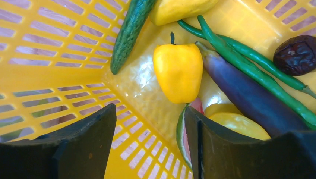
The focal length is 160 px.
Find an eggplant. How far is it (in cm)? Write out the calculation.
Position in the image: (250, 93)
Endpoints: (241, 112), (262, 86)
Size in pixels = √((262 - 241)² + (112 - 86)²) = 33 px
Physical size ≈ 4.4 cm
Distance = focal length × physical size / size in pixels = 160 × 4.4 / 33 = 21.3 cm
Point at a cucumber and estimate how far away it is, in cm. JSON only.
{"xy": [128, 32], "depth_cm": 22.9}
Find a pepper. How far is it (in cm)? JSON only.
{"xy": [178, 71], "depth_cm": 20.9}
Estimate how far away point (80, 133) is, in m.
0.081
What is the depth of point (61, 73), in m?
0.217
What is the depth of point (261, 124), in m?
0.212
